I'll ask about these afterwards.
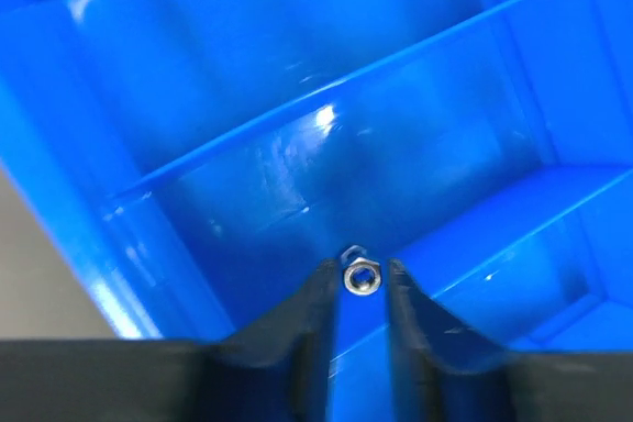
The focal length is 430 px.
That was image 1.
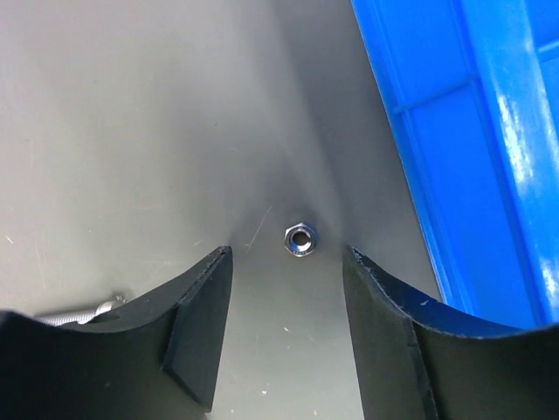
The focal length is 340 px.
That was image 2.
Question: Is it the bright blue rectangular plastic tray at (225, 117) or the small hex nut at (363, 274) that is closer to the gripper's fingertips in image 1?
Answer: the small hex nut

